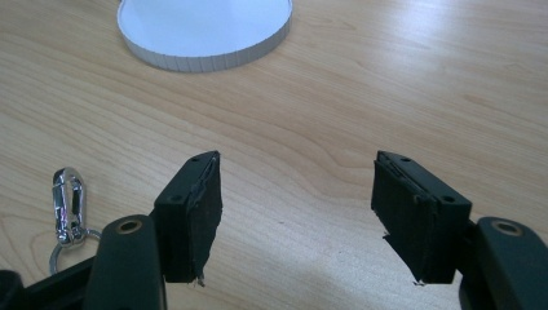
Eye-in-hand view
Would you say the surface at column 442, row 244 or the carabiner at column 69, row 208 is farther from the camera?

the carabiner at column 69, row 208

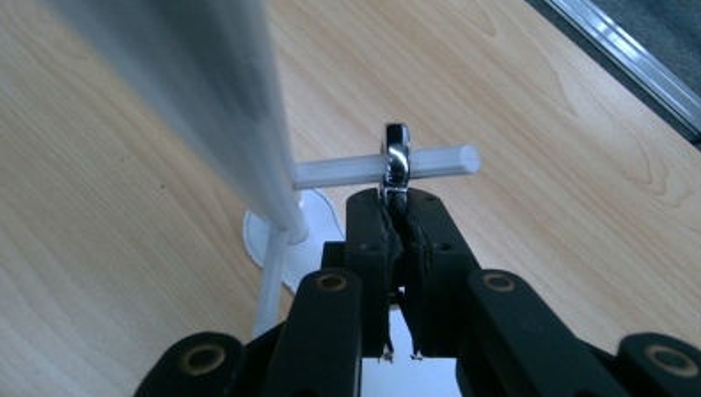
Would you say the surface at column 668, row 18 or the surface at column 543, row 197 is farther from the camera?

the surface at column 668, row 18

